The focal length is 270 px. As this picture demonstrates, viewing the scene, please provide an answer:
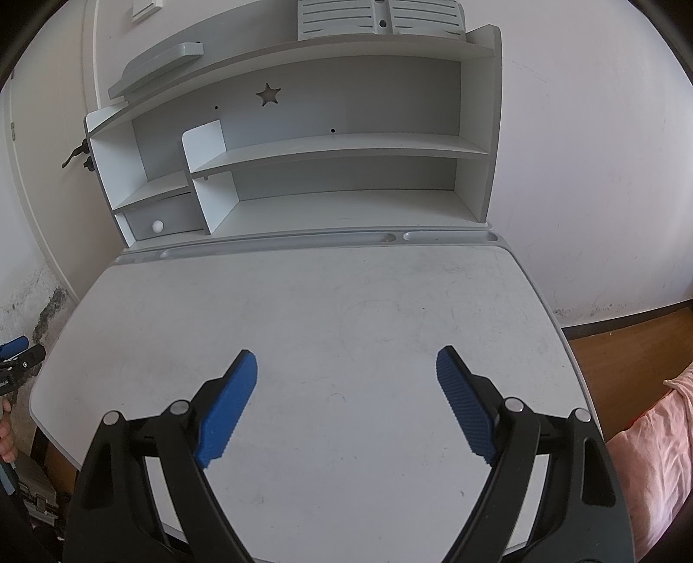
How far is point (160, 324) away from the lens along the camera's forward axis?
0.924 ft

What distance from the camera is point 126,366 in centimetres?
22.9

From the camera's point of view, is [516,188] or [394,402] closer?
[394,402]

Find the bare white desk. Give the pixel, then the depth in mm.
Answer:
(390, 303), 286 mm

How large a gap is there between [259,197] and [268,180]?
0.05 m

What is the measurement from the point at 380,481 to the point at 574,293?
39.03 inches

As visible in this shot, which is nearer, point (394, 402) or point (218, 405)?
point (218, 405)

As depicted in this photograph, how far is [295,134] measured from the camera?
0.46 meters

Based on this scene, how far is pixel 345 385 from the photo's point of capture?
0.710 ft

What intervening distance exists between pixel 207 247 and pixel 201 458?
42.6 centimetres

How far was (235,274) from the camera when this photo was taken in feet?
1.14

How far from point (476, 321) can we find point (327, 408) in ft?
0.57

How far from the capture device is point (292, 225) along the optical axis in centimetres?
43.6

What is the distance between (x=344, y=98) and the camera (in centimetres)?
40.8

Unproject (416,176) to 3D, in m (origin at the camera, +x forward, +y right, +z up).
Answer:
(0.504, 0.141, 0.223)

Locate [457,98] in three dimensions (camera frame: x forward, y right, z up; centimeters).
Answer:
(38.4, 21.0, 35.6)

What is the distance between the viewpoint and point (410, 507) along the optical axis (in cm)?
13.2

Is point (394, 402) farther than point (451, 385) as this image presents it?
Yes
